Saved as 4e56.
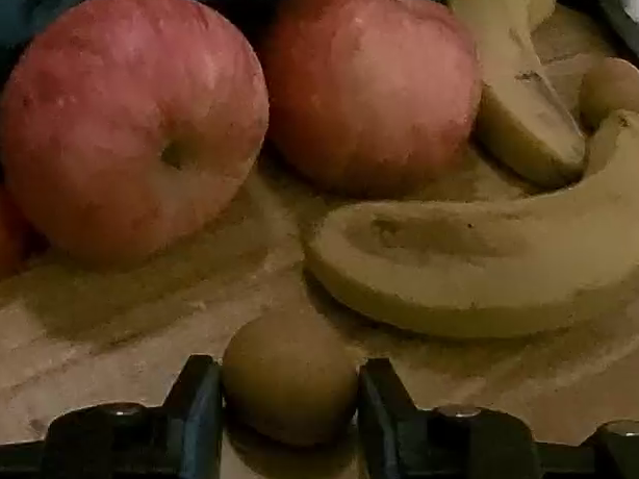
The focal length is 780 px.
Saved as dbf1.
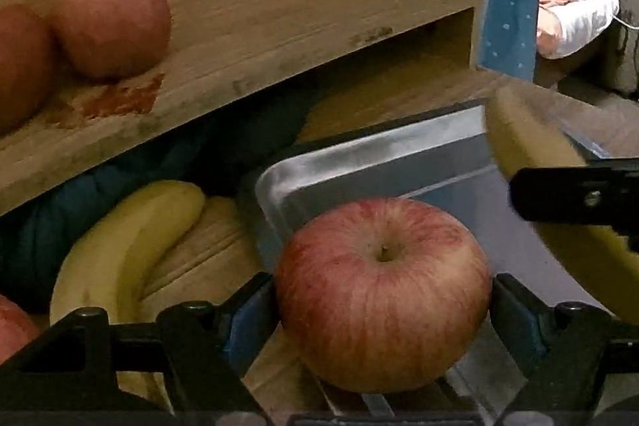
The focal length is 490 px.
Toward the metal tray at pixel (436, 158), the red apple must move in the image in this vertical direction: up.
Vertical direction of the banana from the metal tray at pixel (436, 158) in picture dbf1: down
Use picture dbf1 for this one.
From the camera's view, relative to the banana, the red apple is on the left.
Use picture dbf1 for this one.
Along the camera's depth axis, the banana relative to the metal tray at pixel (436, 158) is closer.
